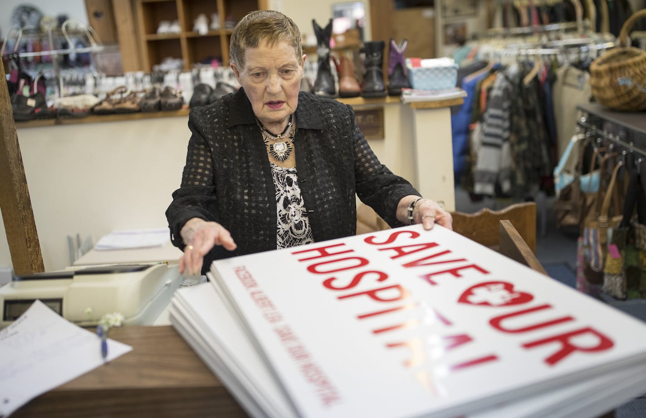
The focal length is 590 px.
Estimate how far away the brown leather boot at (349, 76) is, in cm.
304.1
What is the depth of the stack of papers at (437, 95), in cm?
292.0
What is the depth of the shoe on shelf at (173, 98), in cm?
307.4
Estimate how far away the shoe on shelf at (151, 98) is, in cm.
308.2
